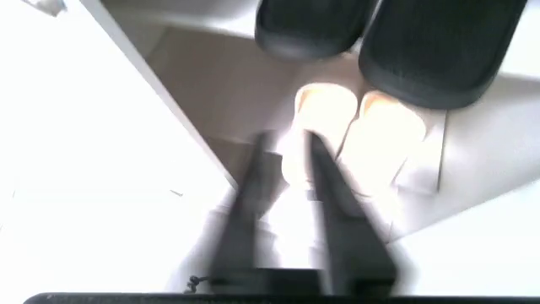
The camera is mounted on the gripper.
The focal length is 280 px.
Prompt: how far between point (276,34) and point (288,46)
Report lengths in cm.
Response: about 1.4 cm

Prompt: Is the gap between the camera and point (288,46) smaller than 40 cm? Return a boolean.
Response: true

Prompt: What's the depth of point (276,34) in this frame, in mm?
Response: about 217 mm

